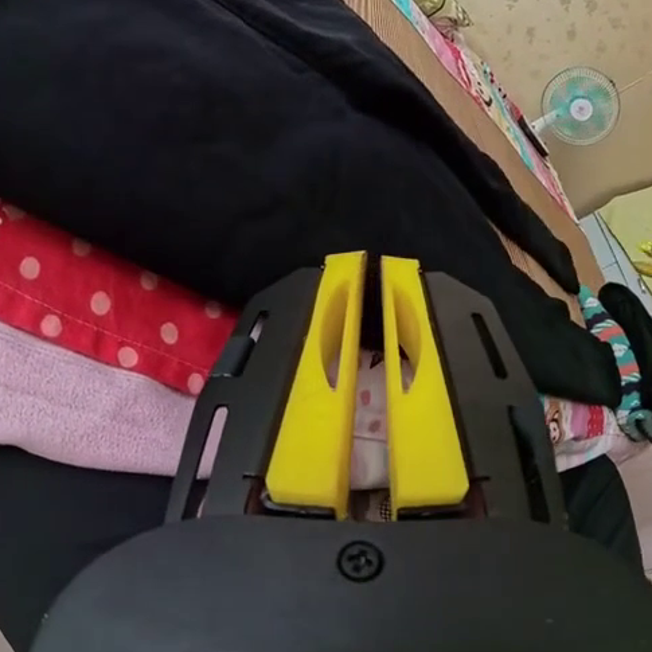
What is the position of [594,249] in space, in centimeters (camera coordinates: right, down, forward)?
(197.5, -50.7, 228.4)

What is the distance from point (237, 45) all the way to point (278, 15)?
8.3 cm

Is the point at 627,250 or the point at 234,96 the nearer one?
the point at 234,96

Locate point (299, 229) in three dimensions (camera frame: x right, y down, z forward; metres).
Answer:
(-0.014, -0.048, 0.188)

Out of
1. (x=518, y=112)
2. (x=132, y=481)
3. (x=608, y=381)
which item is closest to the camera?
(x=132, y=481)

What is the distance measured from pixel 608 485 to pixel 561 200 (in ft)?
4.415

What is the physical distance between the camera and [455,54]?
1.156 m

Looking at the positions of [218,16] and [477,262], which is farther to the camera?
[477,262]

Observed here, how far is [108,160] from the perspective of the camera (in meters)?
0.129

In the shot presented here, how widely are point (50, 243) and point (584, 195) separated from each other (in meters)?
3.139

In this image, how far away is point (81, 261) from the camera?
141mm

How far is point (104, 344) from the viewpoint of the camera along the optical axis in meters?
0.141

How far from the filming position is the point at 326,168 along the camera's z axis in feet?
0.698

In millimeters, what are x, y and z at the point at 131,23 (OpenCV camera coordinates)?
(-108, -146, 140)

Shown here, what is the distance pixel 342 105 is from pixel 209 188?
15.9 centimetres

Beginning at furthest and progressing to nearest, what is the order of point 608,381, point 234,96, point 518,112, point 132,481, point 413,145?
point 518,112 > point 608,381 > point 413,145 > point 234,96 > point 132,481

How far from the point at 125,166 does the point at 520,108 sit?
2.386m

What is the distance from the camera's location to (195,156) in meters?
0.155

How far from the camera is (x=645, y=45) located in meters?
1.220

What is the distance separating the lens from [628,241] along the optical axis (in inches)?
82.62

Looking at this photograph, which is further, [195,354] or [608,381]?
[608,381]

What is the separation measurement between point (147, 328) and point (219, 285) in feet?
0.121

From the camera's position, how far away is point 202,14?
179mm
